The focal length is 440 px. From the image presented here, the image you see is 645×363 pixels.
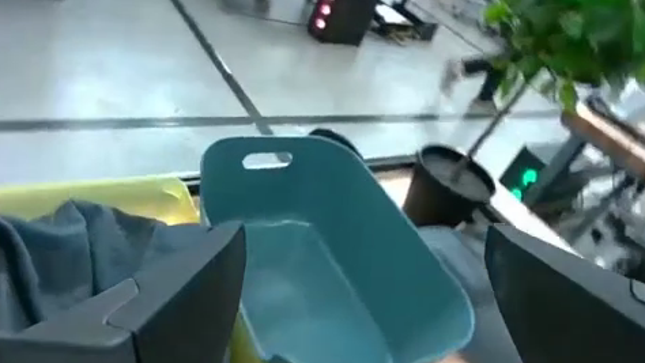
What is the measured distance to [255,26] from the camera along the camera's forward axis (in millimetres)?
3271

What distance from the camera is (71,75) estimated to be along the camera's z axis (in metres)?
2.060

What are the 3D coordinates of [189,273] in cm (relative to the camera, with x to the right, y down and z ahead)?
(-2.2, 1.6, 7.5)

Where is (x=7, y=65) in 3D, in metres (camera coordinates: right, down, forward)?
(-1.387, -0.510, 1.947)

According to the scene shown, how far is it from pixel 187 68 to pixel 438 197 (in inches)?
86.60

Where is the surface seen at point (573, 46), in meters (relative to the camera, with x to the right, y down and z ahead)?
(0.261, -0.140, 0.445)

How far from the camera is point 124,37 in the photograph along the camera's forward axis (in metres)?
2.496

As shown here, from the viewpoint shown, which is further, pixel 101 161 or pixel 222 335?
pixel 101 161

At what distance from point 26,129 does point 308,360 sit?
1.738 m

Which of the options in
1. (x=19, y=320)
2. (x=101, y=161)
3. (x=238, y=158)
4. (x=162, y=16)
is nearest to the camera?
(x=19, y=320)

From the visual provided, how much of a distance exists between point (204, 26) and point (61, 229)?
112.64 inches

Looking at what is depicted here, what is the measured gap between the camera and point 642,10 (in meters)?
0.422

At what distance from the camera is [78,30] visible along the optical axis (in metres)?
2.377

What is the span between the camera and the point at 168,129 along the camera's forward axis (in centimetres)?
201.5

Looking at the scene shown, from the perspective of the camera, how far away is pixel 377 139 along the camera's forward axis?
2581mm

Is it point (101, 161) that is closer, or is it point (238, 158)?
point (238, 158)

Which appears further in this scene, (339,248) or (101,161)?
(101,161)

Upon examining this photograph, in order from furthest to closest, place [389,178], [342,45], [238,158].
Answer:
[342,45] > [389,178] > [238,158]

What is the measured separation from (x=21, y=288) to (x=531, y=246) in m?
0.341

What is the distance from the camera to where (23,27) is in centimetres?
221.1

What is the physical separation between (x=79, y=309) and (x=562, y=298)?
0.078m

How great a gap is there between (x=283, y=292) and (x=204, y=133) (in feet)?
5.658

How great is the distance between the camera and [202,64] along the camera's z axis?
259.1cm
